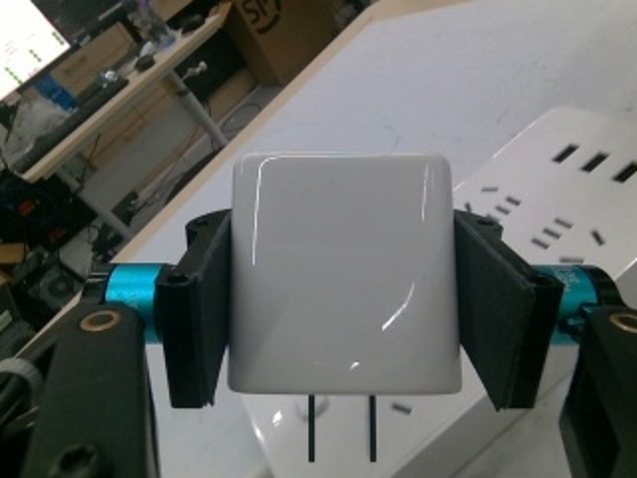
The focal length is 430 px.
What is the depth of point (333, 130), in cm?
38.8
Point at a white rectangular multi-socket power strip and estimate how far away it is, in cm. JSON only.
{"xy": [598, 188], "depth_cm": 17.5}
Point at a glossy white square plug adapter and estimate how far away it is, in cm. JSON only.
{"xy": [345, 325], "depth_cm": 7.7}
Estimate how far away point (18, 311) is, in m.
1.36
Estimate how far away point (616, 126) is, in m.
0.19
